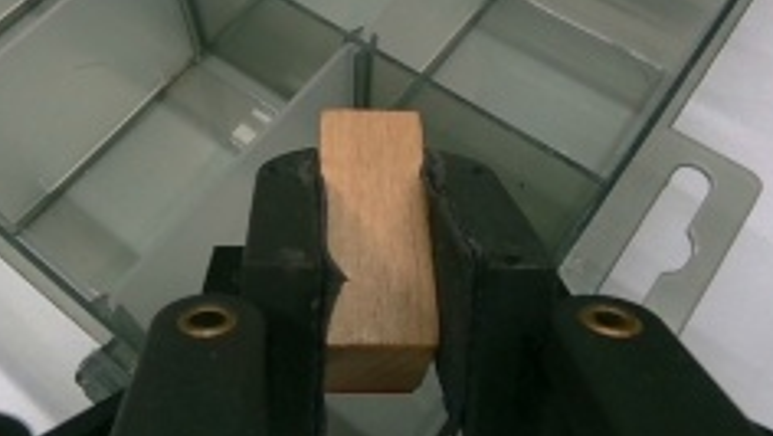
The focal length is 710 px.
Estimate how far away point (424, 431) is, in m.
0.13
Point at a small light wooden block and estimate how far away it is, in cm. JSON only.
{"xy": [381, 339], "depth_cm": 7.7}
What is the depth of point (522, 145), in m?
0.12
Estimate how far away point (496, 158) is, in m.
0.12
